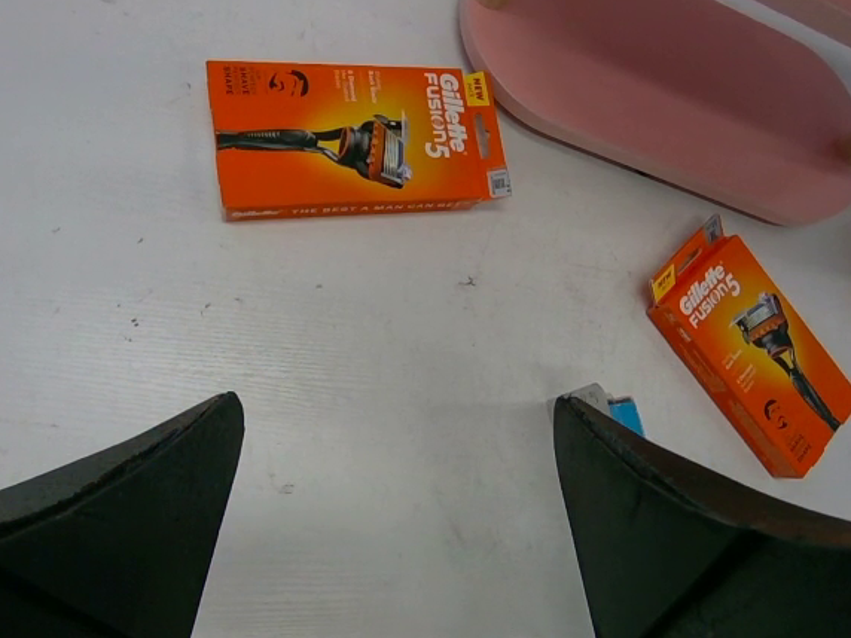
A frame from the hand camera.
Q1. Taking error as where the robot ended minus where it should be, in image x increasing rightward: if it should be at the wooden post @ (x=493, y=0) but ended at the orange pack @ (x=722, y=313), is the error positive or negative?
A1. Positive

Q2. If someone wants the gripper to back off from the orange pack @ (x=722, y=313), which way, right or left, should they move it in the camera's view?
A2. Left

